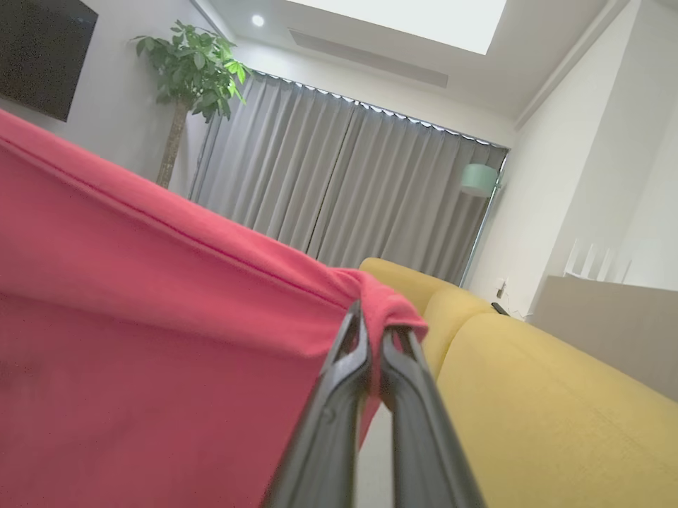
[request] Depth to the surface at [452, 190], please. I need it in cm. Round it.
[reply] approx. 333cm
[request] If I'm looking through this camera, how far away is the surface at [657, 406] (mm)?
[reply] approx. 413mm
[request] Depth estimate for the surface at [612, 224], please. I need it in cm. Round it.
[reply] approx. 136cm
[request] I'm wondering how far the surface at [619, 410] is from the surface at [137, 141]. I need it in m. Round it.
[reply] approx. 3.45m
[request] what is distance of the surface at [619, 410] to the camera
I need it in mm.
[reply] approx. 401mm
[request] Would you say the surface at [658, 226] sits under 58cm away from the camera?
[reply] no
